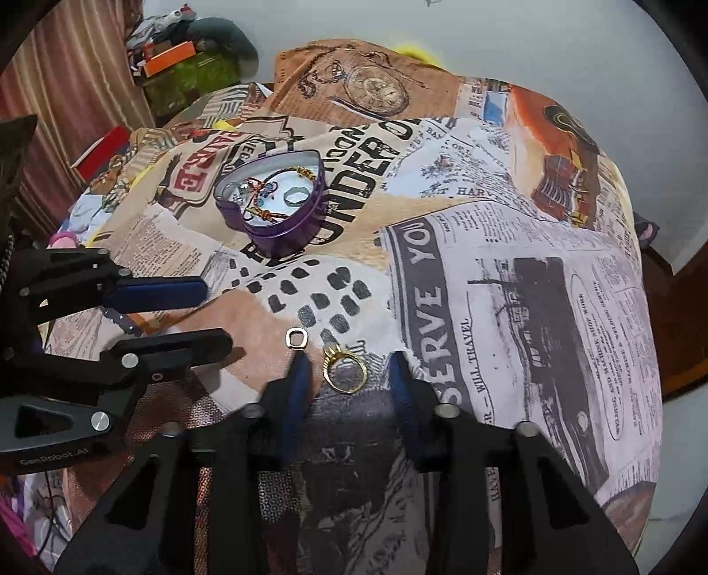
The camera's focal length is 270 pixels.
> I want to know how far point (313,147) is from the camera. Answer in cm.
26.4 centimetres
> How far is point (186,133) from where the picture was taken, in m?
0.717 metres
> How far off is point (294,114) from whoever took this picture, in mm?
411 millimetres
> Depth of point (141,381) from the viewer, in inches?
2.9 inches
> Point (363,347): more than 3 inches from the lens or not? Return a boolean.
true
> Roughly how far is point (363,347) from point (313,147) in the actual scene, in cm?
23.2 centimetres
